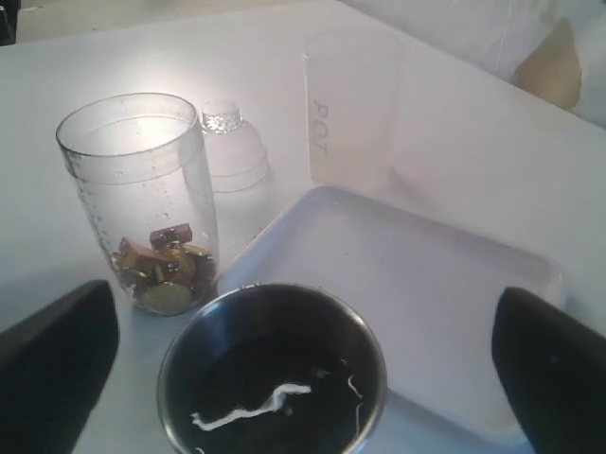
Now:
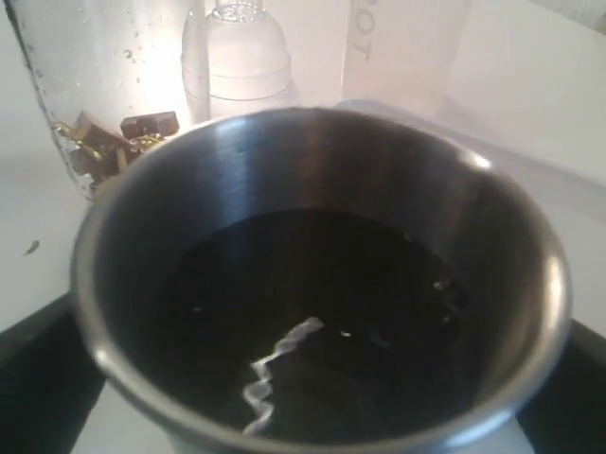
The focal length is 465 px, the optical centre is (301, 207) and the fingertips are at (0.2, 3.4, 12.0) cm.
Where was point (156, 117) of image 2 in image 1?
[175, 230]
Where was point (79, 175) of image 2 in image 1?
[127, 286]
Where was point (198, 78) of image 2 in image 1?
[203, 196]
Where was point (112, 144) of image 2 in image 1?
[151, 263]
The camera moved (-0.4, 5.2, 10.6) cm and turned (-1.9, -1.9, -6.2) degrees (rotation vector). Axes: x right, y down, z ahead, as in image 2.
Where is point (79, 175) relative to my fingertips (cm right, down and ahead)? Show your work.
Same point in image 1: (127, 286)
Lens distortion: small
Corrected for the turn = (127, 286) rotated by (1.9, 1.9, 6.2) degrees = (139, 251)
Shift in y = 251 - 175 = 76 px
Pixels from centre = 251 - 207 = 44 px
Depth = (focal length * move down - pixels from centre * move ahead) / shift = (465 * 5.2 - 44 * 10.6) / 76 = (2418 - 466.4) / 76 = 1951.6 / 76 = 25.7 cm
Right of the camera: about -12.1 cm
Down from the camera: about -1.7 cm
From the fingertips = (right, down, depth) - fingertips = (-12.1, -1.7, 25.7) - (0.2, 3.4, 12.0) = (-12.3, -5.1, 13.7) cm
Between the fingers? no
